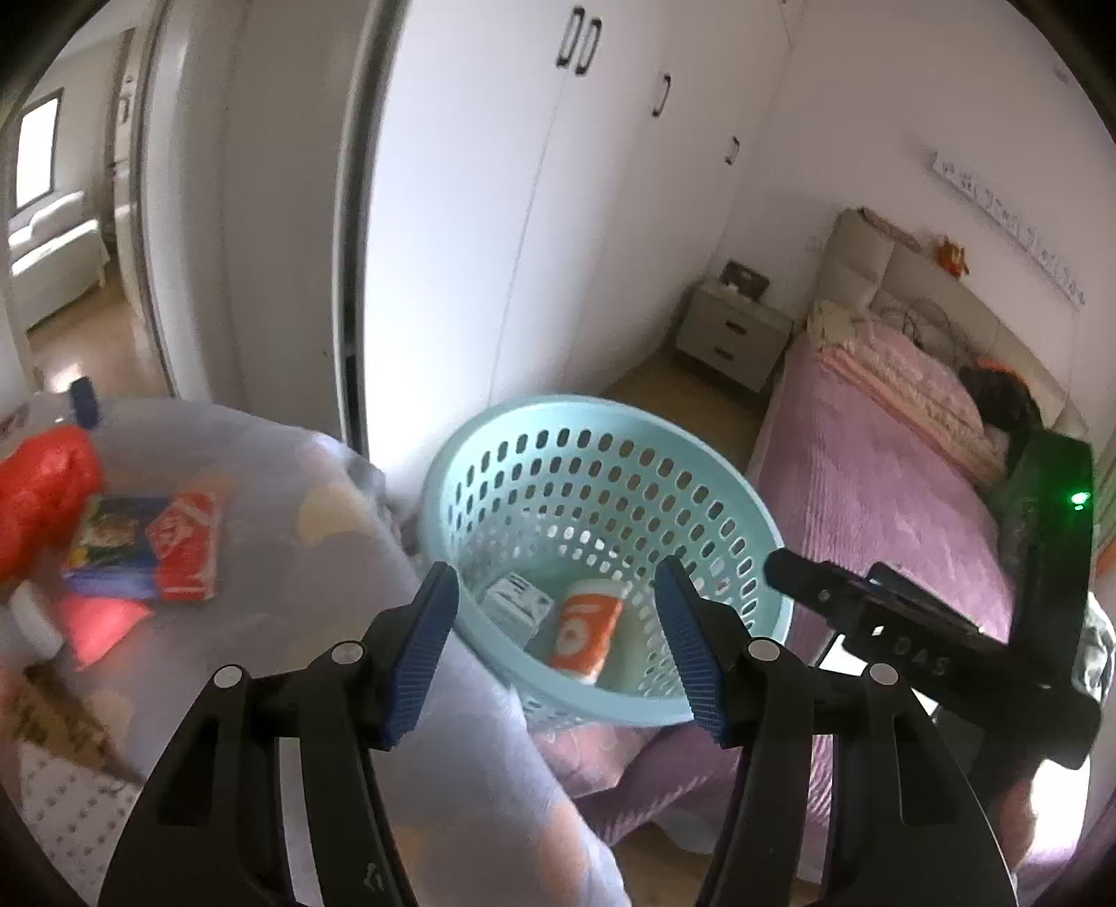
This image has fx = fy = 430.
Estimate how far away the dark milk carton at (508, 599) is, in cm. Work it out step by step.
Real size ≈ 5.5 cm
Edges: (491, 584), (540, 627)
Size in the image = √((540 - 491)² + (627 - 584)²) = 65 px
Depth = focal length · real size / size in the image = 430 · 5.5 / 65 = 36.4 cm
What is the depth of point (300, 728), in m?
0.051
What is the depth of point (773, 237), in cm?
179.9
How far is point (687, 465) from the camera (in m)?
0.374
